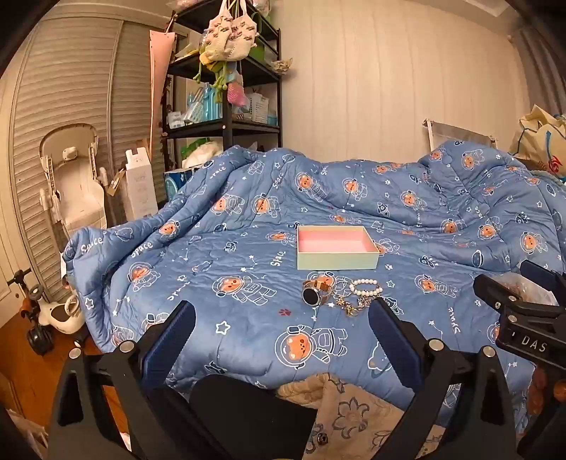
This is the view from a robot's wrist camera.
The spot at (166, 114) appears at a camera distance of 1011 mm.
Between the spot at (109, 293) and the spot at (258, 212), the object deeper in the scene is the spot at (258, 212).
From where the picture was taken, the spot at (282, 214) is about 777 mm away.
A string stretched from the spot at (332, 191) to the spot at (109, 293) would measure 813 mm.
